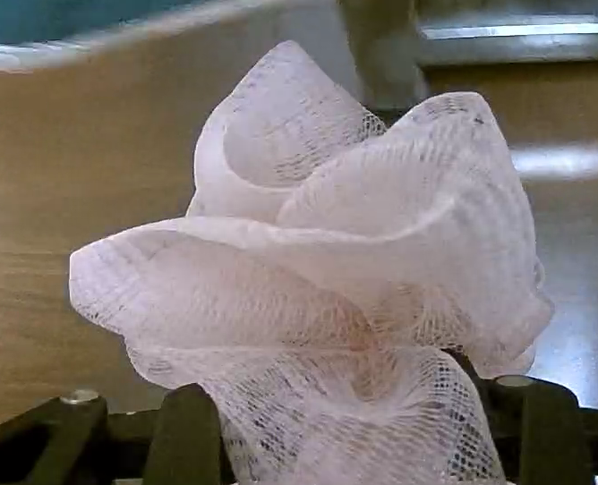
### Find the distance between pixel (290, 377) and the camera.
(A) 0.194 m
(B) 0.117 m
B

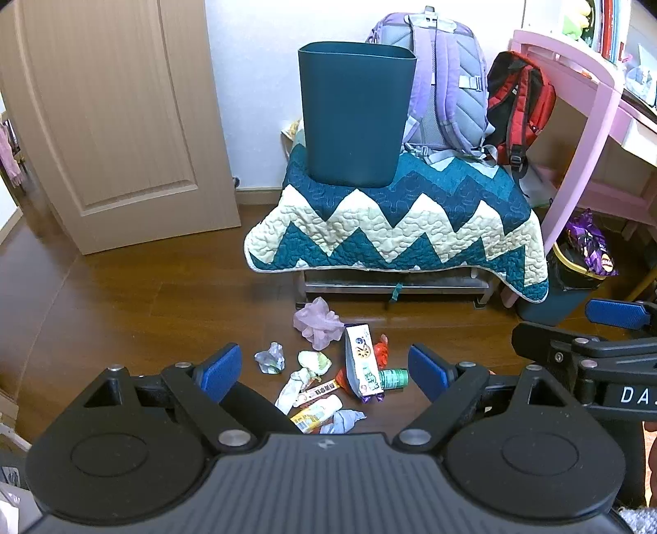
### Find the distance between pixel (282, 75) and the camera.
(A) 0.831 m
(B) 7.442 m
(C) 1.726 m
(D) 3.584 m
A

